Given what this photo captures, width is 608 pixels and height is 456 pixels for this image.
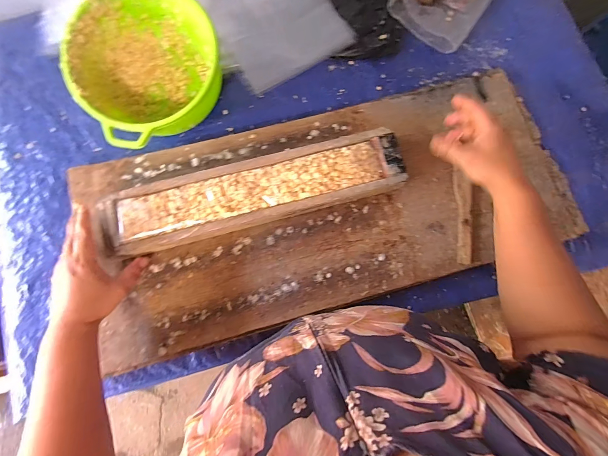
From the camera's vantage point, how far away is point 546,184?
47.0cm

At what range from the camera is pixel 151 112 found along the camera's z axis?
493 mm

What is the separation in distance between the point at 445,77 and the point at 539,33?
0.184 metres

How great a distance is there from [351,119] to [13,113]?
0.547 m

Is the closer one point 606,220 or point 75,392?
point 75,392

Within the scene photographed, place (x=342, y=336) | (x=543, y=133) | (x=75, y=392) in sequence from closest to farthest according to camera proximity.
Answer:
1. (x=342, y=336)
2. (x=75, y=392)
3. (x=543, y=133)

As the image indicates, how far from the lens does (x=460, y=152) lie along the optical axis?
365mm

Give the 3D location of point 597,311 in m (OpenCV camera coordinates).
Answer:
(0.313, 0.089, 0.316)

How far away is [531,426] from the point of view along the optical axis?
182mm

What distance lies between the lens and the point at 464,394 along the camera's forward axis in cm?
20.9

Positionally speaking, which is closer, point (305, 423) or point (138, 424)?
point (305, 423)

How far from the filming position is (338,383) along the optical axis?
23.9cm

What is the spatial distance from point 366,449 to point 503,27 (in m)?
0.700

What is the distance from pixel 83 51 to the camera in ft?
1.381

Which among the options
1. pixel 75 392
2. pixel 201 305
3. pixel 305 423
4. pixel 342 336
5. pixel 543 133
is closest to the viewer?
pixel 305 423

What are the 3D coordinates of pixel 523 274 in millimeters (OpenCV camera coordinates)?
(260, 55, 351)

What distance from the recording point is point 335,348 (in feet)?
0.859

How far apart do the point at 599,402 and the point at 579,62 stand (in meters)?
0.582

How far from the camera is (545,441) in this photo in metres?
0.174

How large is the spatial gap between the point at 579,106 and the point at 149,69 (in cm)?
72.7

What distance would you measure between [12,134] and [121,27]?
9.64 inches

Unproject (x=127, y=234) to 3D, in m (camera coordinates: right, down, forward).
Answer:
(-0.236, 0.008, 0.396)

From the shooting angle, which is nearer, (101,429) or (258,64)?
(101,429)
